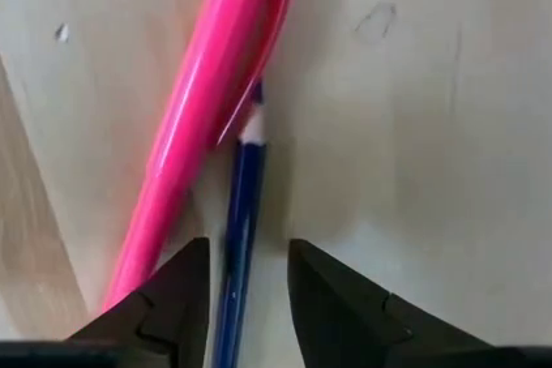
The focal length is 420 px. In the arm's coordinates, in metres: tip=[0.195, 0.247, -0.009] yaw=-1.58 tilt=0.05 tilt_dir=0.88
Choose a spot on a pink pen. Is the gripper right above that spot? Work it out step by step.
Pink pen: pixel (202, 103)
Going straight down, the gripper lands at: (256, 260)
Offset right in the picture ~ -0.012 m
Offset up in the picture ~ 0.041 m
Picture right, in the arm's axes = (cos(yaw), sin(yaw)) = (cos(-1.58), sin(-1.58)) = (-0.009, -1.000)
Picture up, in the arm's axes = (-sin(yaw), cos(yaw)) = (1.000, -0.009)
Move = offset right * picture right + offset up * picture up = -0.012 * (-0.009, -1.000) + 0.041 * (1.000, -0.009) = (0.041, 0.012) m
Goal = tip + move = (0.195, 0.247) + (0.041, 0.012) = (0.236, 0.259) m
Distance to move = sqrt(0.041**2 + 0.012**2) = 0.043 m
Lined up (within 0.02 m)? 0.043 >= 0.02, so no
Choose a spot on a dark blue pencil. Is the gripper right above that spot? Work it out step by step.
Dark blue pencil: pixel (238, 230)
Going straight down, the gripper lands at: (256, 260)
Offset right in the picture ~ -0.004 m
Offset up in the picture ~ 0.009 m
Picture right, in the arm's axes = (cos(yaw), sin(yaw)) = (cos(-1.58), sin(-1.58)) = (-0.009, -1.000)
Picture up, in the arm's axes = (-sin(yaw), cos(yaw)) = (1.000, -0.009)
Move = offset right * picture right + offset up * picture up = -0.004 * (-0.009, -1.000) + 0.009 * (1.000, -0.009) = (0.009, 0.004) m
Goal = tip + move = (0.195, 0.247) + (0.009, 0.004) = (0.204, 0.251) m
Distance to move = sqrt(0.009**2 + 0.004**2) = 0.010 m
Lined up (within 0.02 m)? 0.010 < 0.02, so yes
